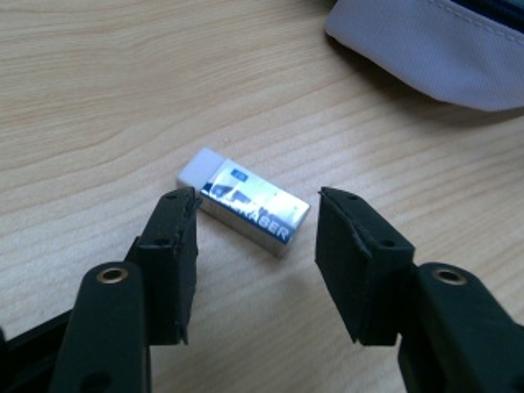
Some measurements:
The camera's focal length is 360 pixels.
- length of the eraser (centimeters): 4
- breadth of the eraser (centimeters): 2
- camera-to-eraser distance (centimeters): 11
